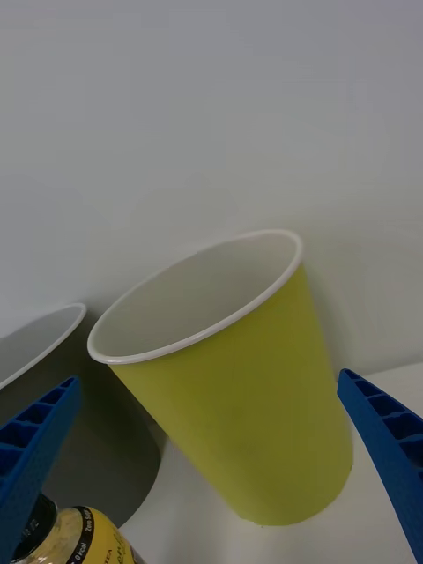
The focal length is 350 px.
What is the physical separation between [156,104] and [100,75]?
62 millimetres

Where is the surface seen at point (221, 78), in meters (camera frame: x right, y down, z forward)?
(0.011, -0.190, 0.319)

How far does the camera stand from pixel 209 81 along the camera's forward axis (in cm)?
32.2

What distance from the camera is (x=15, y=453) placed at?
9.9cm

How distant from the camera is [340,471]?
0.322 m

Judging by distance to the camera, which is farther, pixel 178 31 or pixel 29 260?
pixel 29 260

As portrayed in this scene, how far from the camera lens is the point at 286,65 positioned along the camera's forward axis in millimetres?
306

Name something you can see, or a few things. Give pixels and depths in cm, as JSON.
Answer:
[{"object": "gray bin", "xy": [115, 458], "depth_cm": 38.0}, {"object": "light green bin", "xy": [256, 423], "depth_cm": 26.0}]

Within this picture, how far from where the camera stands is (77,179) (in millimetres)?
386

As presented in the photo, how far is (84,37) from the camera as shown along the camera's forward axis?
326 mm

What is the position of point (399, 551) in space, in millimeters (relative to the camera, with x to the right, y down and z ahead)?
(148, 210, 268)

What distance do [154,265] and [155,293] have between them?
0.139 ft

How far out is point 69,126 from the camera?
0.364m

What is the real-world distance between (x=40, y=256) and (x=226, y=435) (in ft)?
1.057

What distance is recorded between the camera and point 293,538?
1.010 ft

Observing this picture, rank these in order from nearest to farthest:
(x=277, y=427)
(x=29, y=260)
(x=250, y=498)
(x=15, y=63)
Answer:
1. (x=277, y=427)
2. (x=250, y=498)
3. (x=15, y=63)
4. (x=29, y=260)

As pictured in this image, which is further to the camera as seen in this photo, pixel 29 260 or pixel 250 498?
pixel 29 260

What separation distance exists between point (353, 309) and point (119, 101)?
0.340 meters
